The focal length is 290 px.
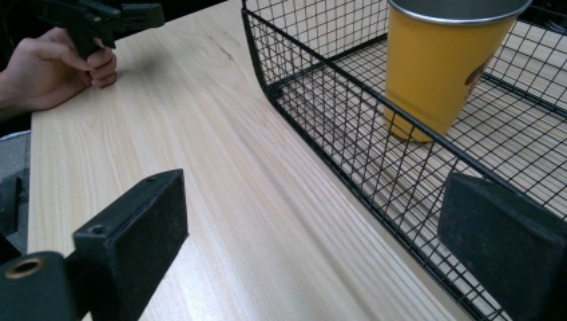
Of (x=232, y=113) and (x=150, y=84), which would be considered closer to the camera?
(x=232, y=113)

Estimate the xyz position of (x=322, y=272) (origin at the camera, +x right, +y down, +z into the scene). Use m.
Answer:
(0.028, 0.079, 0.205)

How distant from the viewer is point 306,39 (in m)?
0.42

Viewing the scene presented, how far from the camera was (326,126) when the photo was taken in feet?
0.97

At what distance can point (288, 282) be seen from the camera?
20.3cm

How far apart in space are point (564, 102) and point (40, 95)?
57.9 cm

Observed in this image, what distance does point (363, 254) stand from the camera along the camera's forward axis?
0.21 meters

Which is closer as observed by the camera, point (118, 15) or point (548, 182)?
point (548, 182)

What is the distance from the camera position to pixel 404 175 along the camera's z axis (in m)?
0.25

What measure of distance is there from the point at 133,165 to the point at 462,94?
30.2 cm

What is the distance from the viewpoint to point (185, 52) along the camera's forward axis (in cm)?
43.5

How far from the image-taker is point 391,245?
0.21 metres

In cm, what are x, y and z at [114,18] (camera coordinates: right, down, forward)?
(-17.7, -15.0, 30.3)

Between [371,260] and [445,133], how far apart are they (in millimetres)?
133

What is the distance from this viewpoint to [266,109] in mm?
327

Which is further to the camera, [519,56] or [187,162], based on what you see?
[519,56]

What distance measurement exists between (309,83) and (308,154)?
11.2 centimetres

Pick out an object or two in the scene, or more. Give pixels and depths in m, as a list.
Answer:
- yellow cup (443, 63): 0.189 m
